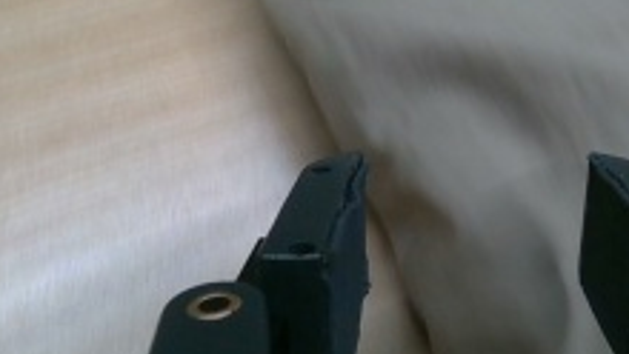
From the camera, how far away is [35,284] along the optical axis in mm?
131

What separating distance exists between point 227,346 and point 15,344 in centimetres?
7.6

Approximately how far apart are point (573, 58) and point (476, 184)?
54 millimetres

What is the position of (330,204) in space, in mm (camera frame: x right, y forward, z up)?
(3, 87, -4)

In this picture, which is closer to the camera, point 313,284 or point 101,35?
point 313,284

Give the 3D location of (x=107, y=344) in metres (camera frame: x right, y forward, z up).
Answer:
(-0.039, 0.127, -0.032)

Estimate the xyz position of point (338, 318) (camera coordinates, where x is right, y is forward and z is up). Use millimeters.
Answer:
(3, 80, -18)

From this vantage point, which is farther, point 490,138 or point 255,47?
point 255,47

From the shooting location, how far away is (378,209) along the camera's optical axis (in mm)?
133

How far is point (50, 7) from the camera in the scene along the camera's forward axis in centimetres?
16.2

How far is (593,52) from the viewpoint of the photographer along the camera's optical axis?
16.0cm

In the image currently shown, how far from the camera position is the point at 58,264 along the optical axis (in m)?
0.133

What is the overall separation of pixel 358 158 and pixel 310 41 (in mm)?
56

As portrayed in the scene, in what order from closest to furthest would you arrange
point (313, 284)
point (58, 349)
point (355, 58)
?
point (313, 284) < point (58, 349) < point (355, 58)

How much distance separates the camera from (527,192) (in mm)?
133

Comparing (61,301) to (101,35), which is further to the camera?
(101,35)

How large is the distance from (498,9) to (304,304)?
0.119 meters

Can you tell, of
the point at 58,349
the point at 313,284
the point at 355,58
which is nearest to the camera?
the point at 313,284

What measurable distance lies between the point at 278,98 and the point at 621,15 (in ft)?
0.339

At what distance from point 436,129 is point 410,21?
35 millimetres

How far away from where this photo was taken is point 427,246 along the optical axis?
12.3 cm

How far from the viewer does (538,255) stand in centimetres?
11.9

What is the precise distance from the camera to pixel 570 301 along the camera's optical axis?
0.374 ft
